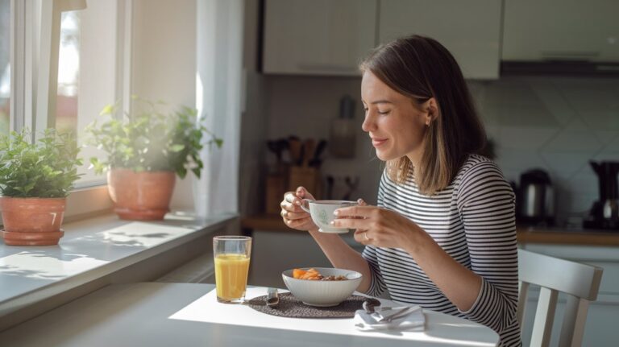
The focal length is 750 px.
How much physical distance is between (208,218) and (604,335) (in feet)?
5.13

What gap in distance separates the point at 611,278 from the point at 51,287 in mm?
2230

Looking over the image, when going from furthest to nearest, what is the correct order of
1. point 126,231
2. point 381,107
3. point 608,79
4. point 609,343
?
point 608,79
point 609,343
point 126,231
point 381,107

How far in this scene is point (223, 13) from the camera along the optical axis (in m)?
2.70

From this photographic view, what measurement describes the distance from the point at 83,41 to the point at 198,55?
410mm

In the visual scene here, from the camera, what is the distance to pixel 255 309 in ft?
4.47

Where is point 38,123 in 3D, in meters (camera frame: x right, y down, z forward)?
(-0.73, -0.13, 2.01)

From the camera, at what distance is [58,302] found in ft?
4.74

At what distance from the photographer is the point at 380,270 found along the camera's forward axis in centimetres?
174

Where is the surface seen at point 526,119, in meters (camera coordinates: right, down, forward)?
(1.00, -0.25, 3.46)

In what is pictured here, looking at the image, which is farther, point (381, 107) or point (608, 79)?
point (608, 79)

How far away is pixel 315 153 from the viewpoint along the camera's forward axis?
11.4ft

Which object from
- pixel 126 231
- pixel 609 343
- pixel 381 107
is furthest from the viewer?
pixel 609 343

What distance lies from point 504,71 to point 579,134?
1.82 feet

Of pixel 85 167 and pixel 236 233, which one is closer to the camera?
pixel 85 167

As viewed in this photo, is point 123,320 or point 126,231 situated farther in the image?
point 126,231

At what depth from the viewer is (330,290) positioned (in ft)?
4.44

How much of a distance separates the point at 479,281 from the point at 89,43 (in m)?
1.53

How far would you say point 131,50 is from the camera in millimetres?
2648

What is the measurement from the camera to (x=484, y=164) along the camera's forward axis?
1.53 m

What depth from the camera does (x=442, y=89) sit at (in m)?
1.56

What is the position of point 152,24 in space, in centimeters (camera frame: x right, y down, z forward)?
(-57, -54, 272)

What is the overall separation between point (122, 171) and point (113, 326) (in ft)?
3.48
